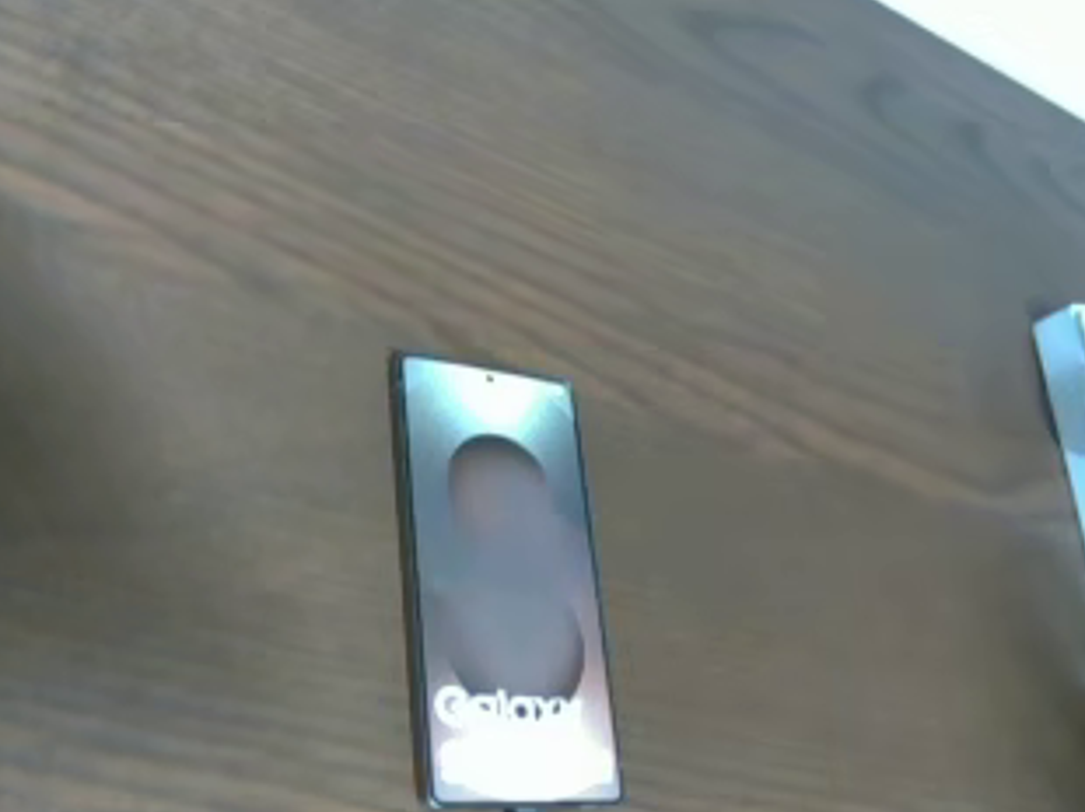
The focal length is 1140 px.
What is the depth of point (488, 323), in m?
0.444
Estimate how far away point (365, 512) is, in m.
0.387
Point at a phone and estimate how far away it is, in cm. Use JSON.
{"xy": [491, 481], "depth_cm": 41.2}
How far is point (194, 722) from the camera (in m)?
0.334
